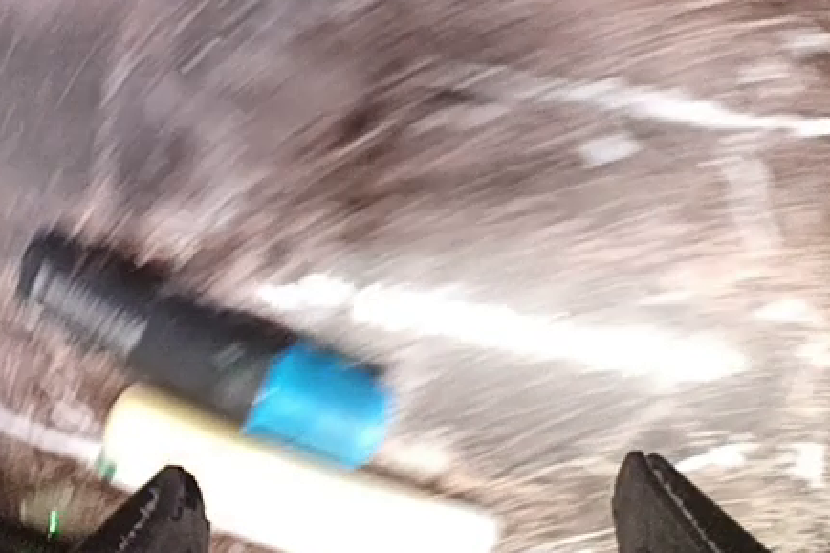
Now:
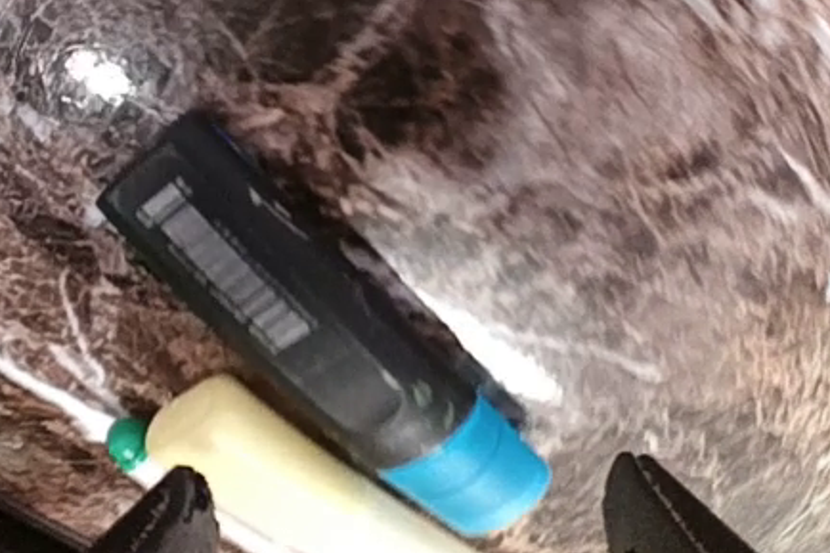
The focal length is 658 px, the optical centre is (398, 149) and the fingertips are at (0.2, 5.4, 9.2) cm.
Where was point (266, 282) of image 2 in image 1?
[106, 308]
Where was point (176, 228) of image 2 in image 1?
[52, 294]
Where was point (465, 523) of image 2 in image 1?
[346, 450]
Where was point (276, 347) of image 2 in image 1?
[131, 348]
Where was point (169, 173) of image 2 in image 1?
[39, 259]
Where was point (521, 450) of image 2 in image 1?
[351, 382]
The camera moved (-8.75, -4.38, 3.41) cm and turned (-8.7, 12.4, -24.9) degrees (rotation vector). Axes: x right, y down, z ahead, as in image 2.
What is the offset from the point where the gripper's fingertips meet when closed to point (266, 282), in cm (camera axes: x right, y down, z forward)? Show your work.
In image 1: (106, 308)
Lens distortion: too large to triangulate
Estimated depth ≈ 9.9 cm
Right of the camera = (x - centre x) · depth / focal length = (266 - 398) · 9.9 / 658 = -2.0 cm
Down from the camera = (y - centre y) · depth / focal length = (282 - 149) · 9.9 / 658 = 2.0 cm
Offset = (right, down, depth) - fingertips = (-2.0, 2.0, 9.9) - (0.2, 5.4, 9.2) = (-2.2, -3.4, 0.7) cm
Would the fingertips close on that exact spot? no
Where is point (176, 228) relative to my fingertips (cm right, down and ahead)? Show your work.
In image 1: (52, 294)
Lens distortion: too large to triangulate
Estimated depth ≈ 9.5 cm
Right of the camera = (x - centre x) · depth / focal length = (176 - 398) · 9.5 / 658 = -3.2 cm
Down from the camera = (y - centre y) · depth / focal length = (228 - 149) · 9.5 / 658 = 1.1 cm
Offset = (right, down, depth) - fingertips = (-3.2, 1.1, 9.5) - (0.2, 5.4, 9.2) = (-3.4, -4.3, 0.3) cm
Would the fingertips close on that exact spot? no
